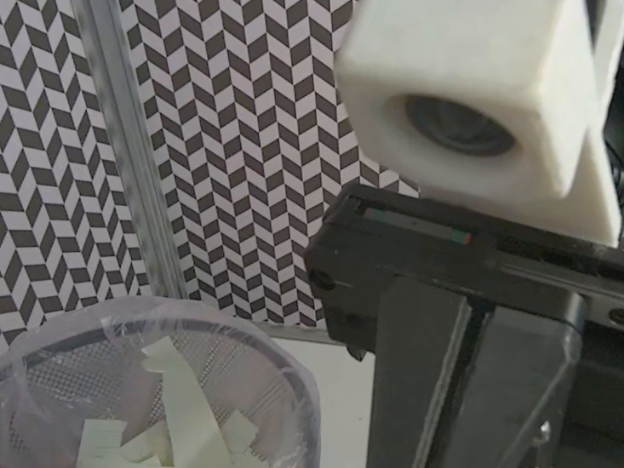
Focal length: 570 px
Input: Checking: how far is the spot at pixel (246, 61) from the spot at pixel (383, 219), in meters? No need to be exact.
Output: 0.56m
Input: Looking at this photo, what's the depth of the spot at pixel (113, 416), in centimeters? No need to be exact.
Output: 44cm
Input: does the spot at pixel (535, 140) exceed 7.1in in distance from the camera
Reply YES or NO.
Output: NO
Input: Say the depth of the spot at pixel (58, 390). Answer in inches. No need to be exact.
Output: 16in
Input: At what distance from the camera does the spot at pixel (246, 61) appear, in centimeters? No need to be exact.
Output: 68cm
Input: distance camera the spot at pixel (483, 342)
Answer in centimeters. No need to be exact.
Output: 12cm
